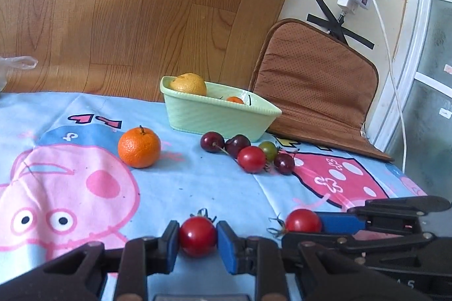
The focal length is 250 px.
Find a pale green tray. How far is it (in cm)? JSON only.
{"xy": [190, 113], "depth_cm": 30.8}
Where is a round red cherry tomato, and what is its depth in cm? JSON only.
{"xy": [300, 220], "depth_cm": 17.4}
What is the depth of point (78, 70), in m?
0.415
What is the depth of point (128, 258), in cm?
8.6
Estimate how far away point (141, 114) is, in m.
0.358
